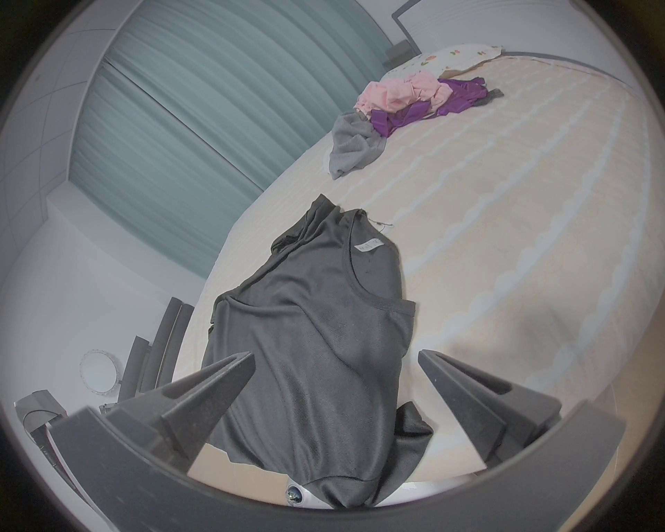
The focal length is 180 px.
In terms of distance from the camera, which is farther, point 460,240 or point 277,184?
point 277,184

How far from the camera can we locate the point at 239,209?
1.664 metres

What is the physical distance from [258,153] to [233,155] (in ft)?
0.745

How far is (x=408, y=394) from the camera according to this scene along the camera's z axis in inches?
4.74

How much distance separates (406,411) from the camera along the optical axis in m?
0.105

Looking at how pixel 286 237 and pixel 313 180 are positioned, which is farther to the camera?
pixel 313 180

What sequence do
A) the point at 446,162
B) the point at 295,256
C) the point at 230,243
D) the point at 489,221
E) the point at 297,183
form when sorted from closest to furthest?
the point at 489,221 < the point at 446,162 < the point at 295,256 < the point at 297,183 < the point at 230,243

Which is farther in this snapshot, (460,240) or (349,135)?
(349,135)

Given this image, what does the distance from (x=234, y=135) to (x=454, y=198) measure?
1.711m

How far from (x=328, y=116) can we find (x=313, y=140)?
23.3 cm

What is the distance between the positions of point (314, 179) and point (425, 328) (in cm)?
55.8

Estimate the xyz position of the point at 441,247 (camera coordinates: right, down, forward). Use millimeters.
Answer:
(114, -19, 169)

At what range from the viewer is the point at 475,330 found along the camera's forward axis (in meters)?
0.113

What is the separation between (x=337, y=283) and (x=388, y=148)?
0.346 m

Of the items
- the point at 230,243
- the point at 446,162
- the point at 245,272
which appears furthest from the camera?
the point at 230,243

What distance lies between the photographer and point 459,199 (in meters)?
0.179

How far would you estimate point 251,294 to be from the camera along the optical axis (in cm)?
38.4

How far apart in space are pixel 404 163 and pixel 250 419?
47.9 cm

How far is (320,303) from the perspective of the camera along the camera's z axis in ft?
0.764

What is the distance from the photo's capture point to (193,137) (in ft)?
3.573

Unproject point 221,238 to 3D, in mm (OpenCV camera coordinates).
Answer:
(-1268, -325, 1861)

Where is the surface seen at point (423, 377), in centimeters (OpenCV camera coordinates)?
(7.4, 9.0, 12.1)

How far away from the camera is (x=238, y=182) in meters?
1.467
